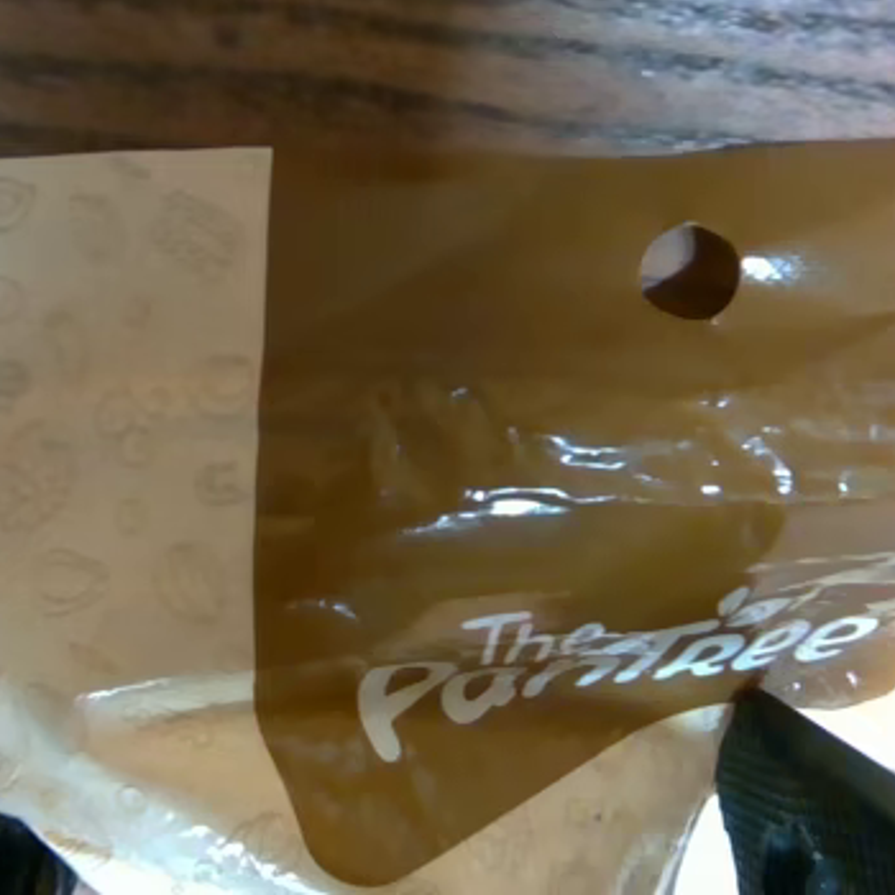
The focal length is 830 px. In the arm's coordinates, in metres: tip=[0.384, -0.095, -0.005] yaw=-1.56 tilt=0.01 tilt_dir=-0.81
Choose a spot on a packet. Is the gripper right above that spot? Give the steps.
Packet: pixel (354, 522)
Where the gripper would land: (390, 731)
Offset right in the image ≈ -0.004 m
Offset up in the image ≈ 0.032 m
Image right, in the arm's axes = (cos(yaw), sin(yaw)) = (cos(-1.56), sin(-1.56)) = (0.011, -1.000)
Image up, in the arm's axes = (-sin(yaw), cos(yaw)) = (1.000, 0.011)
Move = offset right × image right + offset up × image up = -0.004 × (0.011, -1.000) + 0.032 × (1.000, 0.011) = (0.032, 0.004) m
New position = tip + move = (0.384, -0.095) + (0.032, 0.004) = (0.416, -0.091) m
Length of the move = √(0.032² + 0.004²) = 0.032 m
Lined up (within 0.02 m)? 0.032 ≥ 0.02, so no
